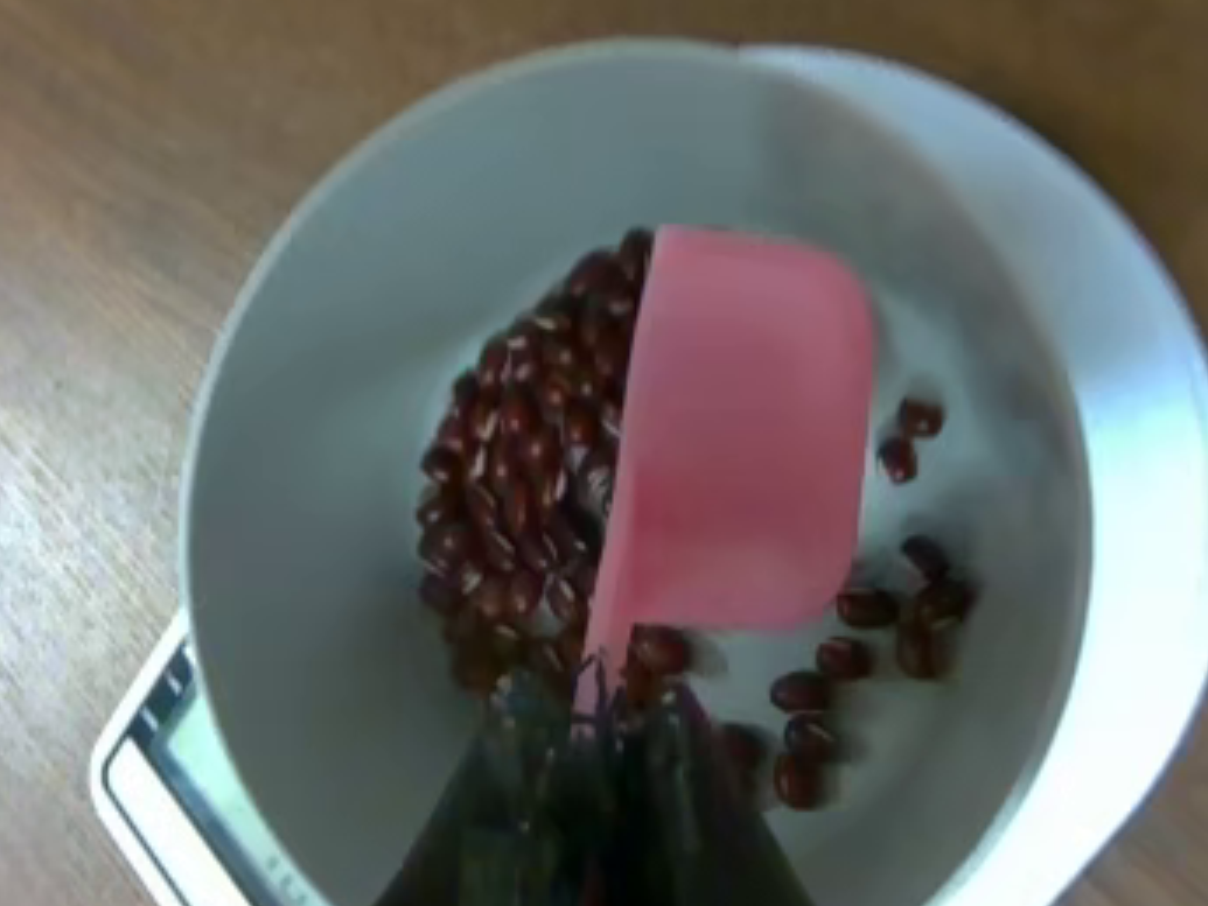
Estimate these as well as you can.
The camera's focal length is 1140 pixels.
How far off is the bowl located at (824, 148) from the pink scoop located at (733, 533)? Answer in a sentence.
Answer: A string stretched from the pink scoop located at (733, 533) to the bowl located at (824, 148) would measure 5.9 cm.
